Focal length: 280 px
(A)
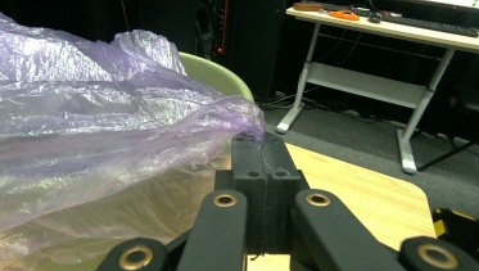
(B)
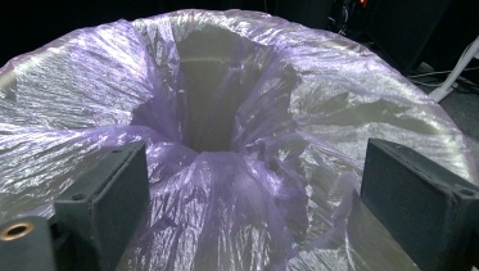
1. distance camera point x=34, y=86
14cm
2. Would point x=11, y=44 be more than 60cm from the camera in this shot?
yes
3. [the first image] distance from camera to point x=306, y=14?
140cm
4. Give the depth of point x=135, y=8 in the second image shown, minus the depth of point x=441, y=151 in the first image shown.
-57cm
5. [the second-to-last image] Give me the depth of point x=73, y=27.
139cm
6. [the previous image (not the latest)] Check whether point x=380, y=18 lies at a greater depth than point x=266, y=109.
no
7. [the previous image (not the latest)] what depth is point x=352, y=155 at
171cm
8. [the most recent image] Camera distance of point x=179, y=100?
21cm
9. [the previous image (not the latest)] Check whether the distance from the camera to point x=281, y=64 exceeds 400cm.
no
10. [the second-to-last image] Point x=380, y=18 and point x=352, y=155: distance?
77cm
